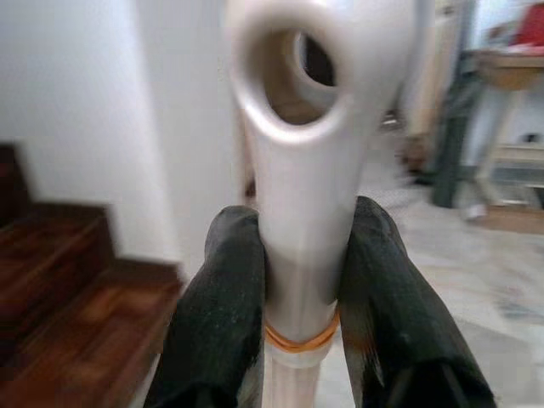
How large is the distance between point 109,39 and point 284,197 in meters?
0.855

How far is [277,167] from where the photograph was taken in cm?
6.4

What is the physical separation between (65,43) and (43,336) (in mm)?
685

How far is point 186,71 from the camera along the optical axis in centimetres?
92.3

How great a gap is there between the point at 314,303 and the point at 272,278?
1.3 cm

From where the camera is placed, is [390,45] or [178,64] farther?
[178,64]

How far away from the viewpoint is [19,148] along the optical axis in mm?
896

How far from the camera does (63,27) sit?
0.769 metres

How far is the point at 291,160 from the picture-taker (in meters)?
0.062

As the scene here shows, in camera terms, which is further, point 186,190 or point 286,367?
point 186,190

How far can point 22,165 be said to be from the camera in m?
0.918

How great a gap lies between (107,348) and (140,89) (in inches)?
23.79

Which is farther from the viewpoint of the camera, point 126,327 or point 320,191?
point 126,327

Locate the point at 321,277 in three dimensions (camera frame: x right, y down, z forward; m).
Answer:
(0.011, 0.017, 0.079)

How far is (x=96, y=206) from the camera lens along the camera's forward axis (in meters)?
0.923

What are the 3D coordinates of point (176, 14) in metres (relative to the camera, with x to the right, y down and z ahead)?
(-0.243, -0.468, 0.853)

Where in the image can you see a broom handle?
(297, 127)

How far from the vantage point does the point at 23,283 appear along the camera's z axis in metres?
0.783
